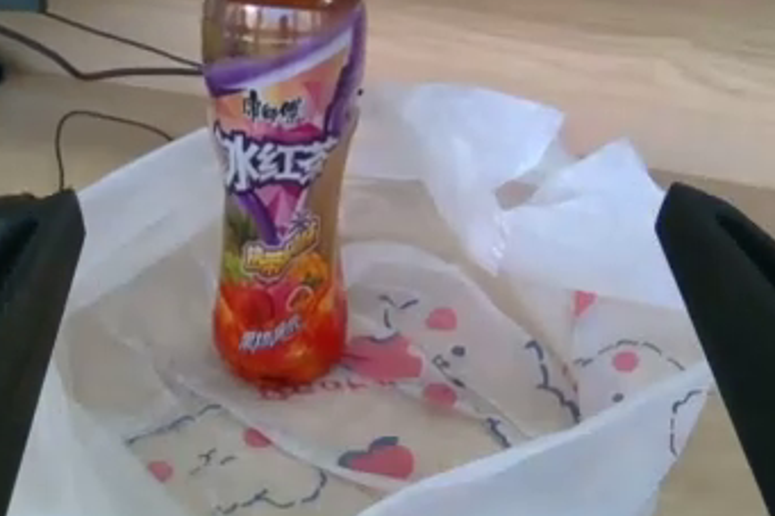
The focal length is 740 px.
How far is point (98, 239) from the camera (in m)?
0.329
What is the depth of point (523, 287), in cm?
36.6
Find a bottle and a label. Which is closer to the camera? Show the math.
Bottle: at (282, 26), depth ≈ 25.7 cm
Label: at (278, 173), depth ≈ 28.4 cm
Compare the depths: 25.7 < 28.4
Answer: bottle
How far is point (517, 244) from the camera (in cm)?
32.6
